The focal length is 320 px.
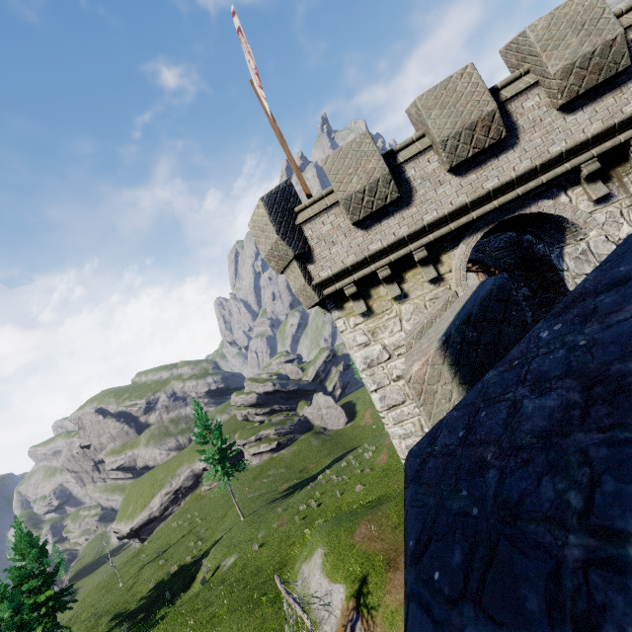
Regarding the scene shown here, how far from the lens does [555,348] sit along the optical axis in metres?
1.06

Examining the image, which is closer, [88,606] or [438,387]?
[438,387]

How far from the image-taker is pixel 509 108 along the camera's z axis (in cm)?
729

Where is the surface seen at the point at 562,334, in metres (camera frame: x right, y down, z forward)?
(0.85, 0.06, 1.09)

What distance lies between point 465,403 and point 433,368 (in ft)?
5.77

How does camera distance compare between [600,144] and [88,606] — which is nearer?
[600,144]

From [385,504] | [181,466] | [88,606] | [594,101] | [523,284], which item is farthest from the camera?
[181,466]

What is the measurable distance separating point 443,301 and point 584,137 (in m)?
5.14

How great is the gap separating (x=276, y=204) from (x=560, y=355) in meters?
8.43

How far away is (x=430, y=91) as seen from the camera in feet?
23.8

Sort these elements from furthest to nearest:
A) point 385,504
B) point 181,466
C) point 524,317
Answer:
1. point 181,466
2. point 385,504
3. point 524,317

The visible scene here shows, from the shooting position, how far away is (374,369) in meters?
8.80

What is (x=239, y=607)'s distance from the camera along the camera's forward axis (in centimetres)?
1991

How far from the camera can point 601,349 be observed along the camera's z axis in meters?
0.85

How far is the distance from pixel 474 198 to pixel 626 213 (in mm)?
3317

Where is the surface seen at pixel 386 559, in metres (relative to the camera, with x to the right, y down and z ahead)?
(3.65, 12.58, 16.33)

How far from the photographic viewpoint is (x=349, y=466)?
36.4 meters

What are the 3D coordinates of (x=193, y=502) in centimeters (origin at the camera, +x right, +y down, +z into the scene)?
(-2198, 3328, 5650)

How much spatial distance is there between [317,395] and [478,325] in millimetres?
70574

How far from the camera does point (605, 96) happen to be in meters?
6.80

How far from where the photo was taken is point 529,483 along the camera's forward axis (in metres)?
0.70

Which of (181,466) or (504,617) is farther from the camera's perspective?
(181,466)

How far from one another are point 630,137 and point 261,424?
72.7m
